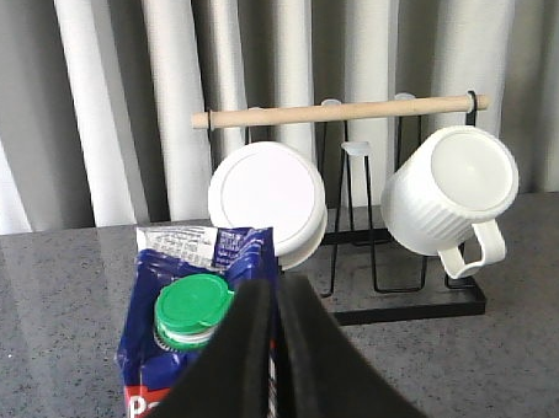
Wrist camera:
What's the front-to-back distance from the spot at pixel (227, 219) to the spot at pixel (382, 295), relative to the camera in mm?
113
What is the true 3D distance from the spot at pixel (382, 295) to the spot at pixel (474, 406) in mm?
132
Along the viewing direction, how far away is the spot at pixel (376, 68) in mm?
610
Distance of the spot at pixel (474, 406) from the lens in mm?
441
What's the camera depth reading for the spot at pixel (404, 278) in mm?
567
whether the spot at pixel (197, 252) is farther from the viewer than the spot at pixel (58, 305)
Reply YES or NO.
NO.
